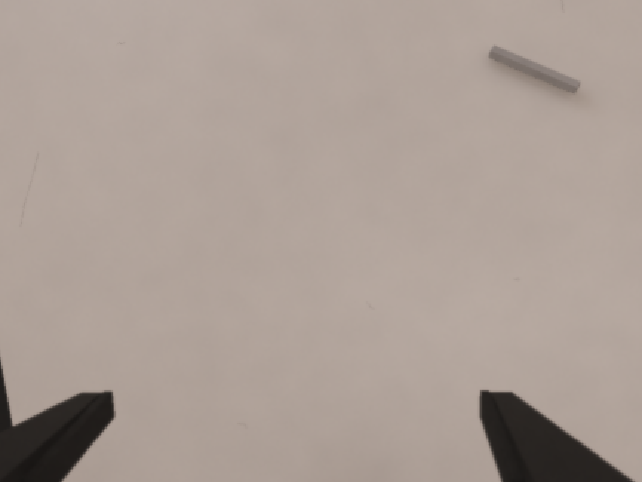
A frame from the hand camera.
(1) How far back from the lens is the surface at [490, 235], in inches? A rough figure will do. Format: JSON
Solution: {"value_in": 8}
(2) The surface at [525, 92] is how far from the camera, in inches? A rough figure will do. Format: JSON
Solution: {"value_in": 8}
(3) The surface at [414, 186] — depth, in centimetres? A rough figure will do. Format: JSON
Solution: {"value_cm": 20}
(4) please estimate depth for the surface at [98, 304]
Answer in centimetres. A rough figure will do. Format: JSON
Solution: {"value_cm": 21}
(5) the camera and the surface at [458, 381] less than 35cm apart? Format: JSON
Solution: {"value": true}
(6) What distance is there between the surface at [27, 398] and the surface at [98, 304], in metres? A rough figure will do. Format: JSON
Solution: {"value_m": 0.04}
